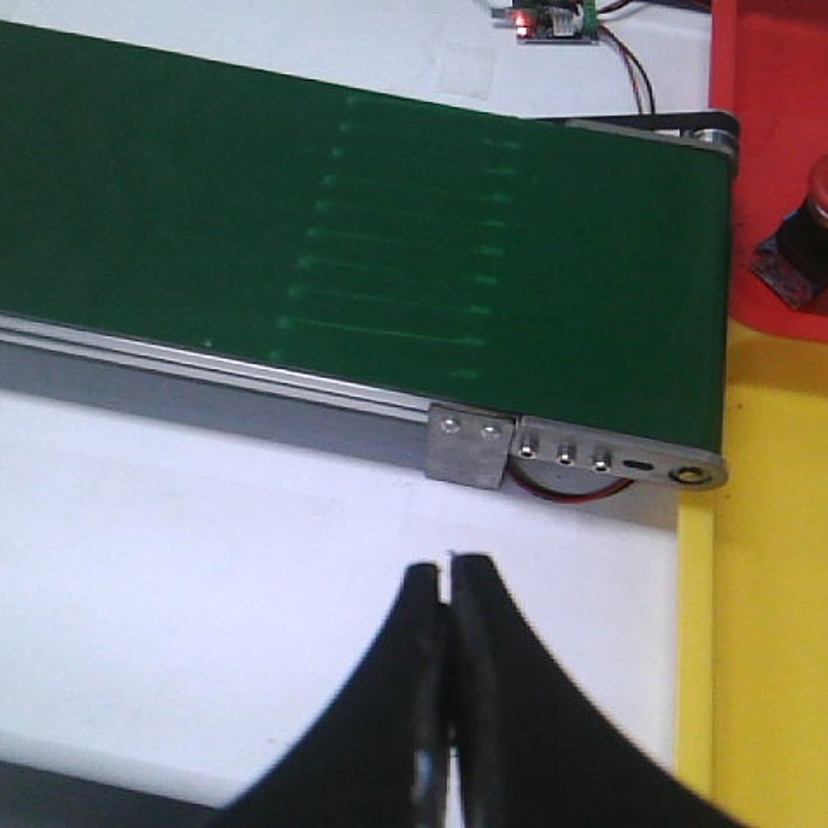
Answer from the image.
Which direction, left or right, aligns the end effector with the long green conveyor belt?
left
What's the along-axis gap between the gripper tips and the long green conveyor belt? I need it in millimeters.
250
How far above or below the gripper's pointing line does the long green conveyor belt sit in the in-hand camera? I need it in millimeters.
up 7
